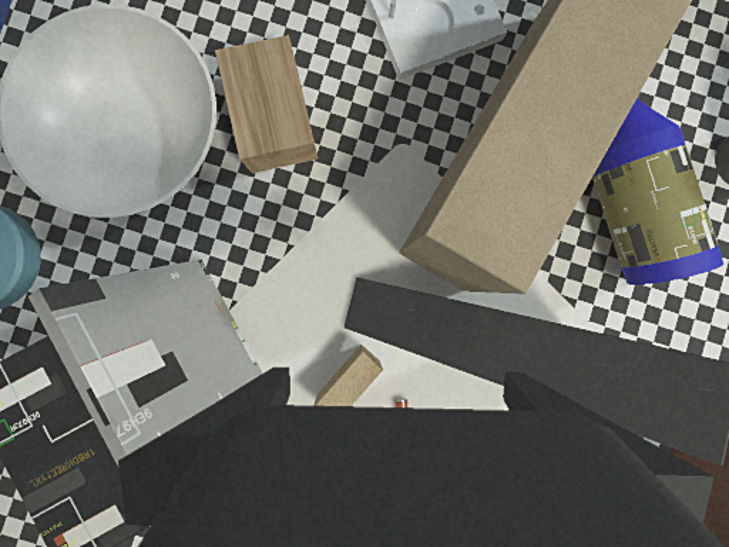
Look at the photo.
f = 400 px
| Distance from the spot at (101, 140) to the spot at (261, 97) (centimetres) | 14.7 |
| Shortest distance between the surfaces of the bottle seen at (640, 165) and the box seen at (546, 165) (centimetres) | 0.6 |
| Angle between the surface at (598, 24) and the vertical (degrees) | 90 |
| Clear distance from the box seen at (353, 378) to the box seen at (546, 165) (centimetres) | 8.3 |
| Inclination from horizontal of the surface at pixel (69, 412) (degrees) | 0 |
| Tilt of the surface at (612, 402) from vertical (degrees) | 45 |
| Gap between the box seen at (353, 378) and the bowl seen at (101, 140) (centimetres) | 18.1 |
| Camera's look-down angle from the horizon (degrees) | 88 |
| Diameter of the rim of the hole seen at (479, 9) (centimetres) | 0.9 |
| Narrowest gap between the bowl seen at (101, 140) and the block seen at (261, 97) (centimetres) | 0.8 |
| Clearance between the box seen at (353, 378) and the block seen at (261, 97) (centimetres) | 16.3 |
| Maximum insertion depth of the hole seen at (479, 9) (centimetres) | 0.5 |
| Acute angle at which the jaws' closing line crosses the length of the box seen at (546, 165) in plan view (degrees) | 61 |
